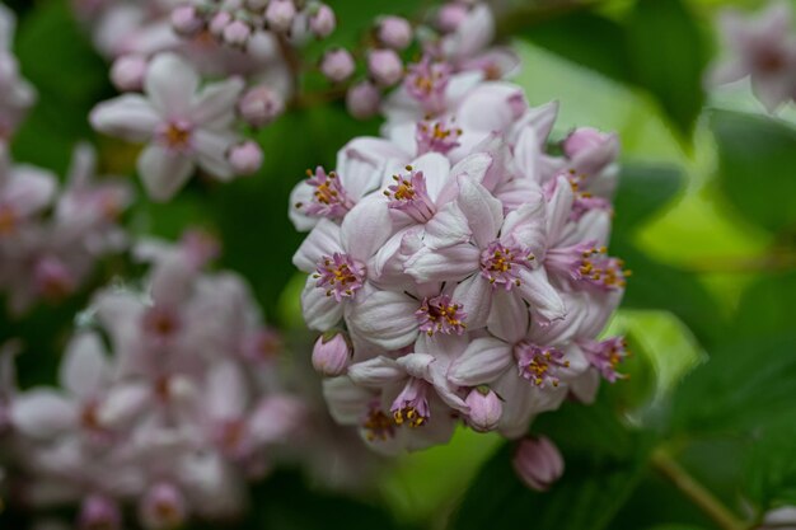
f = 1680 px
- How wide does the hand have to open to take the dense floral bunch at column 459, row 266?
- 0.053 m
- Planning a pinch grasp on the pink flower at column 174, row 125: how wide is it?
- 0.024 m
- How far is the dense floral bunch at column 459, row 266 from where the picture was taken?
- 0.234 m
- How much distance separates the camera from the blossom center at column 411, row 196?
- 0.235 m
